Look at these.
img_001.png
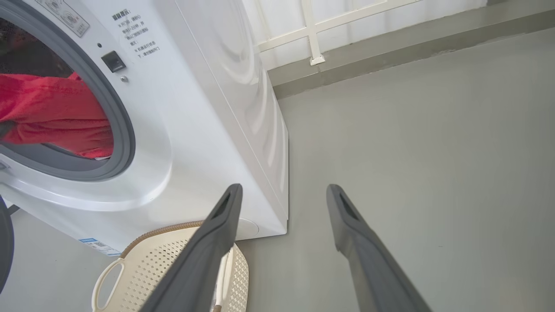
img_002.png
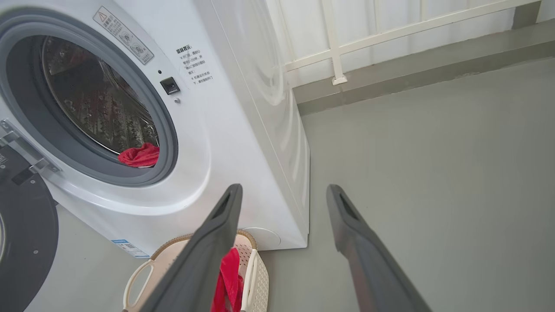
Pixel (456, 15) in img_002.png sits 76.7 cm from the camera.
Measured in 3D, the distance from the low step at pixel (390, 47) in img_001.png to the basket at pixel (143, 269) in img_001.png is 110.1 cm.
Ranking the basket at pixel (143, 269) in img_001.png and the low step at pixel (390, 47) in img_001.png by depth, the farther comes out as the low step.
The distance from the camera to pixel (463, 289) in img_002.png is 35.4 cm.
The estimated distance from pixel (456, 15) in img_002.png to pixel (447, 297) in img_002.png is 96.2 cm.
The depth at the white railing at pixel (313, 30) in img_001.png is 92.4 cm.
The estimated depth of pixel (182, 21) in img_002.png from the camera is 23.2 cm.
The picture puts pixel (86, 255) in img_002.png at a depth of 81.4 cm.
